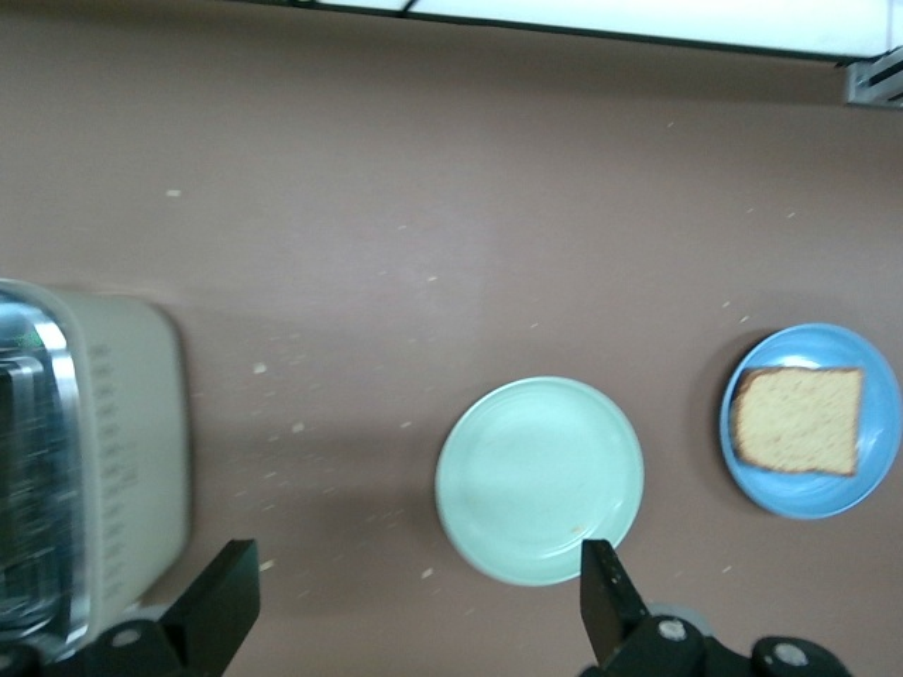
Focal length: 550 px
**Are my finger tips less than 20 centimetres off from the green plate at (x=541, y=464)?**
No

